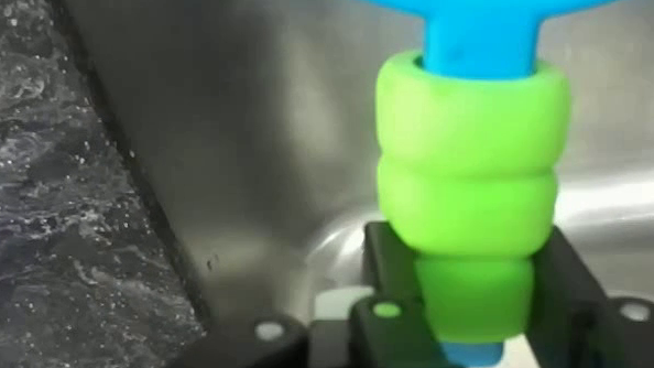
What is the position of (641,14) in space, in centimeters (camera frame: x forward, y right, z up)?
(36.9, 14.3, 7.7)

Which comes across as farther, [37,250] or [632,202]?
[632,202]

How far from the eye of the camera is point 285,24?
399 millimetres

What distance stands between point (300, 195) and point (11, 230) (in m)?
0.161

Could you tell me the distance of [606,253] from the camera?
40.6cm

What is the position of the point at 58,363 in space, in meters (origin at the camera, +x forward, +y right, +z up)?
(0.361, -0.120, -0.080)

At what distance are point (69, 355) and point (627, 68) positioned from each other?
0.287 m

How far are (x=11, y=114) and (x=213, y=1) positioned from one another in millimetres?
126

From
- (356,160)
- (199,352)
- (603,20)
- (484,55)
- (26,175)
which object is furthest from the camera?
(356,160)

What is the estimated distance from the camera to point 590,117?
397 millimetres

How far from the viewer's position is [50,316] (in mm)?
347

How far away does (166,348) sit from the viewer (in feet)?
1.136

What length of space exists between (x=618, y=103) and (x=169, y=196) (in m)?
0.218

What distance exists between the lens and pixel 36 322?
1.147 ft

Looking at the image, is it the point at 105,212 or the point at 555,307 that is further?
the point at 105,212

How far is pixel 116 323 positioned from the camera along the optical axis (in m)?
0.342

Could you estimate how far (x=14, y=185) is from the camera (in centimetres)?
31.2

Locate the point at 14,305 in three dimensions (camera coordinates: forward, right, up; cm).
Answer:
(34.6, -13.4, -5.2)

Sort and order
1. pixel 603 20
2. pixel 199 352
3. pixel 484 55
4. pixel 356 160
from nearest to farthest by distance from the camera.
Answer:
pixel 199 352 → pixel 484 55 → pixel 603 20 → pixel 356 160

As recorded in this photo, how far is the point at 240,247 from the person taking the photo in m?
0.389

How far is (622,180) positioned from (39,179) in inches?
10.90

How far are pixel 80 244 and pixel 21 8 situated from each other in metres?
0.098
